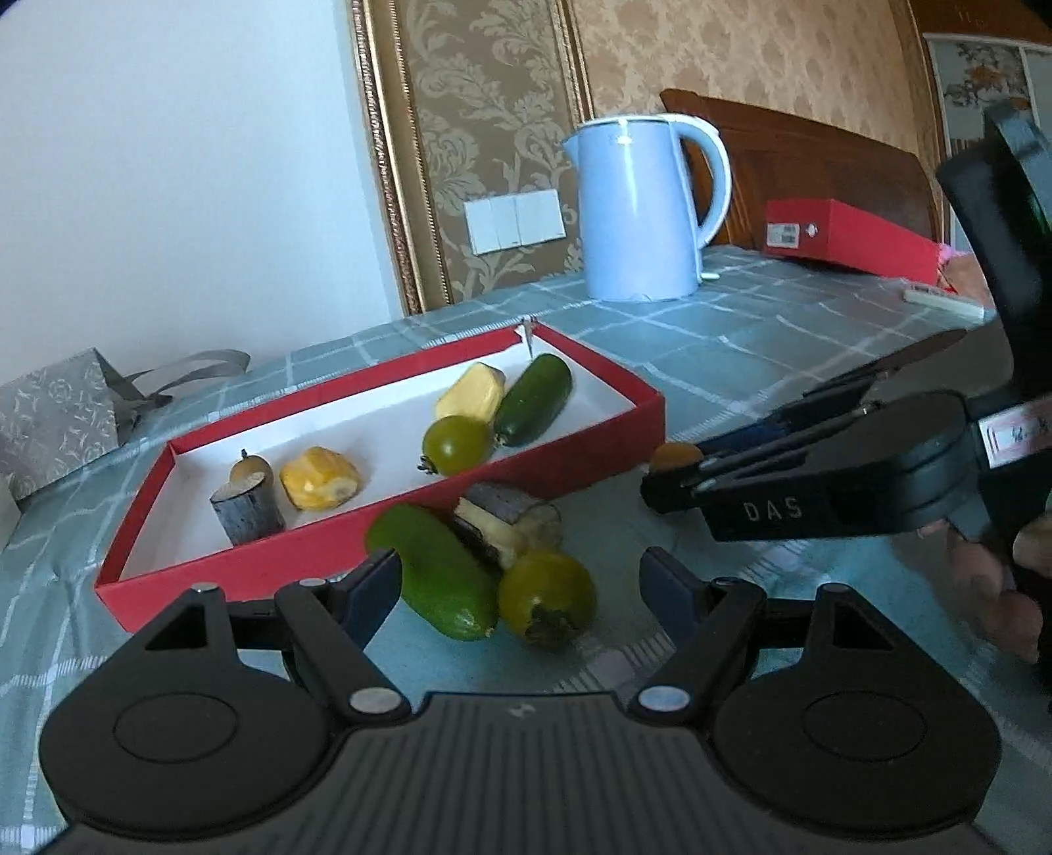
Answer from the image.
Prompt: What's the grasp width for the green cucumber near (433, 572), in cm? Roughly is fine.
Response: 3 centimetres

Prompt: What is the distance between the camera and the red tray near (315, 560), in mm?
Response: 204 millimetres

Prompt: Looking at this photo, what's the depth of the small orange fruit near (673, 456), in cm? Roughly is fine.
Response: 21 centimetres

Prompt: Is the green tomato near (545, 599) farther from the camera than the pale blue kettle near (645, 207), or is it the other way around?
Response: The pale blue kettle

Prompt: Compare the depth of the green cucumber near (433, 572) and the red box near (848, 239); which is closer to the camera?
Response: The green cucumber

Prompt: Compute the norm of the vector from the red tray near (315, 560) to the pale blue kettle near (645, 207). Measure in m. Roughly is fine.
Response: 0.52 metres

